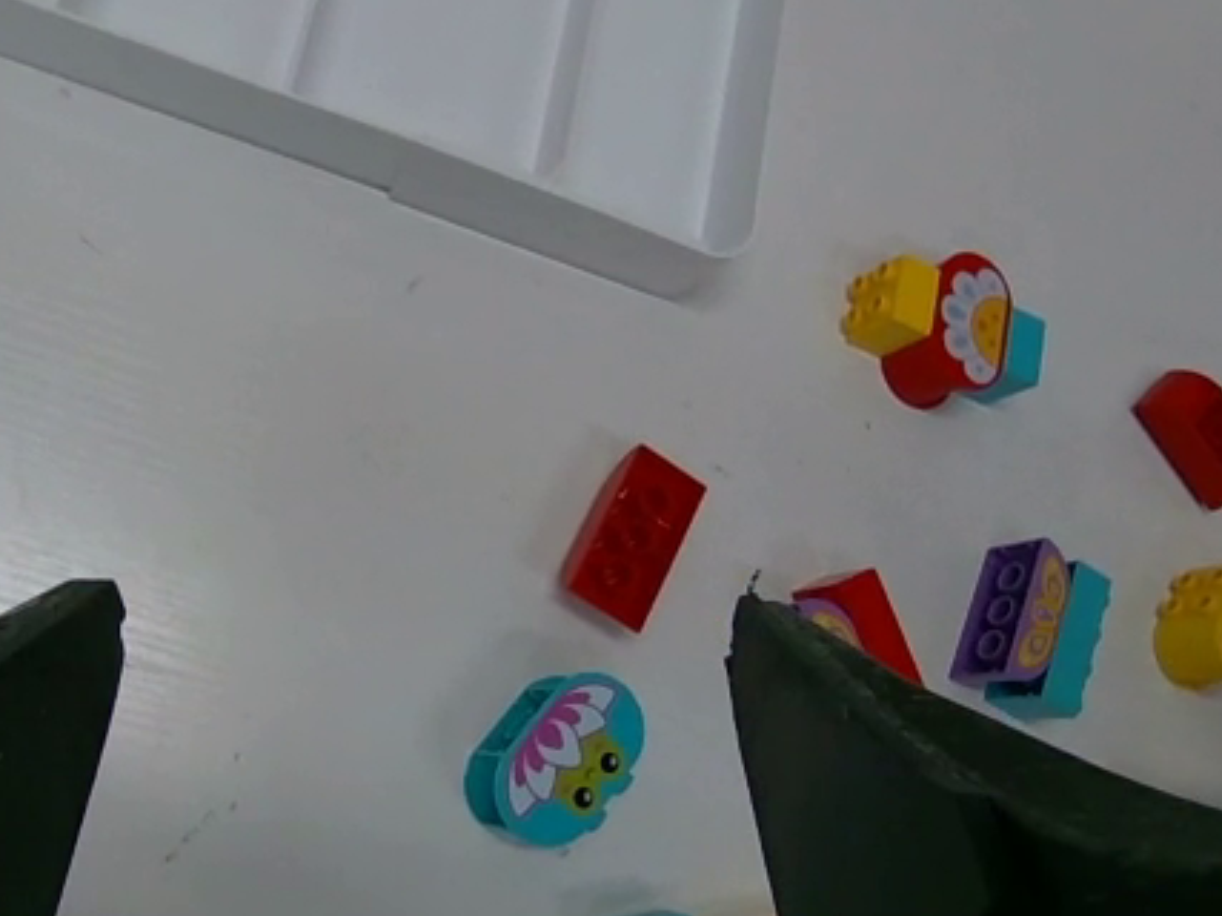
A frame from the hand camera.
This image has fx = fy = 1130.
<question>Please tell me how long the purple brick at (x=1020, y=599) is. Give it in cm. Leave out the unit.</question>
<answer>6.3</answer>
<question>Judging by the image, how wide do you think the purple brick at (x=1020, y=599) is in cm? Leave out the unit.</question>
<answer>3.6</answer>
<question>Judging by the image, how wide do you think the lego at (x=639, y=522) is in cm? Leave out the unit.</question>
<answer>3.6</answer>
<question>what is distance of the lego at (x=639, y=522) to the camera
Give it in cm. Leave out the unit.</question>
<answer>40.6</answer>
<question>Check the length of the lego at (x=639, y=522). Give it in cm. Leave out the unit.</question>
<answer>6.3</answer>
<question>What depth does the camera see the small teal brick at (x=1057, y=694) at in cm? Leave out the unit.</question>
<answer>44.4</answer>
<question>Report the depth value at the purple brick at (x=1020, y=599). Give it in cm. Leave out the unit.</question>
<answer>46.1</answer>
